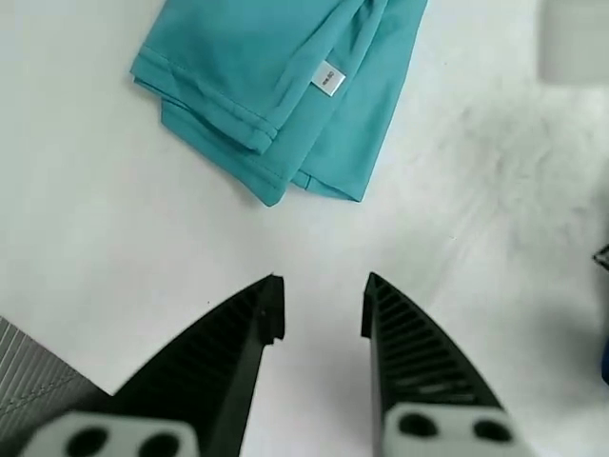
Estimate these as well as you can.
point [400, 271] camera range: 25.7 cm.
lens-to-point [598, 125] distance: 23.6 cm.
farther of point [484, 389] and point [260, 134]: Point [260, 134].
